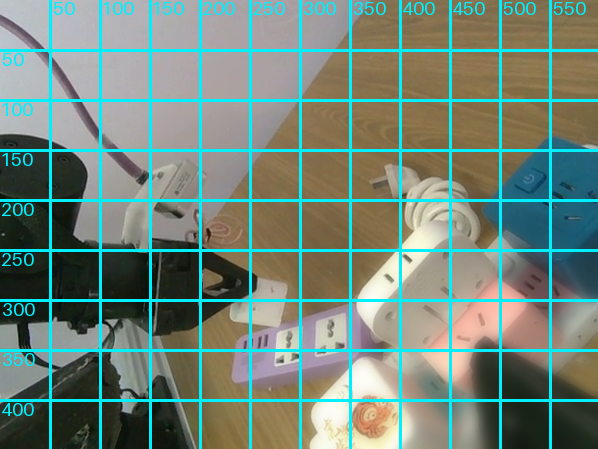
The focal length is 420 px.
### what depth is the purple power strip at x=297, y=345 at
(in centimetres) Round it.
38

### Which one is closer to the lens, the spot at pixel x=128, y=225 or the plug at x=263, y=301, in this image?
spot at pixel x=128, y=225

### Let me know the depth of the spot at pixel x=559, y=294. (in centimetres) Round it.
25

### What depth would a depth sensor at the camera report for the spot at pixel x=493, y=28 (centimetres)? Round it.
45

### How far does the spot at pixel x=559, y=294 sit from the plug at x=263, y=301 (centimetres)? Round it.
23

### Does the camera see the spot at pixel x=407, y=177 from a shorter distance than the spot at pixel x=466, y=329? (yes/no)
no

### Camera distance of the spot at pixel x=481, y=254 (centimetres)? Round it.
21

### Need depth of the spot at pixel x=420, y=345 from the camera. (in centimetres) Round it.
22

